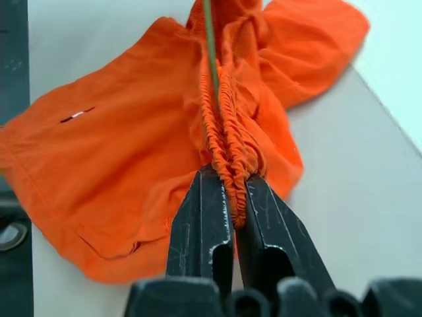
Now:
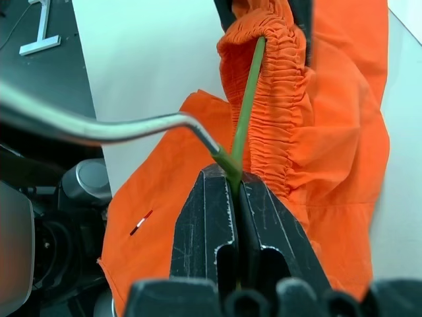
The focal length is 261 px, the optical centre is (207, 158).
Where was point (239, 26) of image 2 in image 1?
out of view
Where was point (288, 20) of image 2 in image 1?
out of view
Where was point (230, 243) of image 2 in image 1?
on the gripper
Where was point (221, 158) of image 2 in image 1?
moved
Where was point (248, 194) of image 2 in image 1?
on the gripper
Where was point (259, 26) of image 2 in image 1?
out of view
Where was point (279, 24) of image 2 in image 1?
out of view
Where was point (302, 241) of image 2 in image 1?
on the gripper
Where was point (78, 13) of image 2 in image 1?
out of view
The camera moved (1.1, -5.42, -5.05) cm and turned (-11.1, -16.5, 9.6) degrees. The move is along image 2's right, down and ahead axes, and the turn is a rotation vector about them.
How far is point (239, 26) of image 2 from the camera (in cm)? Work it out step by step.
Match in image 1: out of view, so can't triangulate
Estimated depth ≈ 12.9 cm
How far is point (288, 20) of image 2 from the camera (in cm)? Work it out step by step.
Match in image 1: out of view, so can't triangulate
Estimated depth ≈ 12.2 cm
